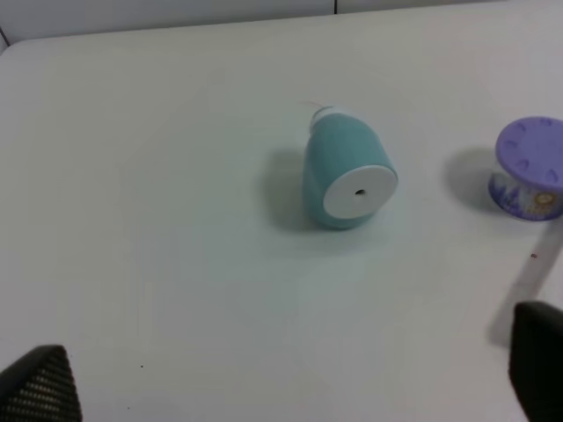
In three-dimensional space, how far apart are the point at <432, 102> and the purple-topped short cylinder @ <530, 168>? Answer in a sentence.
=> The actual distance between the point at <432, 102> and the purple-topped short cylinder @ <530, 168> is close to 17.1 cm.
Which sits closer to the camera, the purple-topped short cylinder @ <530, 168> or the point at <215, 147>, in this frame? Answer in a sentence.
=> In this photo, of the purple-topped short cylinder @ <530, 168> and the point at <215, 147>, the one closer to the camera is the purple-topped short cylinder @ <530, 168>.
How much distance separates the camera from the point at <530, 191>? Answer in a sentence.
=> The camera's distance to the point at <530, 191> comes out to 41.2 cm.
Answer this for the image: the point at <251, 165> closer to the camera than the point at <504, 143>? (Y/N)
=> N
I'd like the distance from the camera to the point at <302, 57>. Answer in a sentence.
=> Relative to the camera, the point at <302, 57> sits at a depth of 62.2 cm.
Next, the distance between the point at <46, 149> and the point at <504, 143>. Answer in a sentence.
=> The point at <504, 143> lies at a distance from the point at <46, 149> of about 42.8 cm.
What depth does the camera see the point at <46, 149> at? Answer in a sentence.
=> The distance from the camera to the point at <46, 149> is 54.3 cm.
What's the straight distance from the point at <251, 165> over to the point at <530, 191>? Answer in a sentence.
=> The distance from the point at <251, 165> to the point at <530, 191> is 24.2 cm.
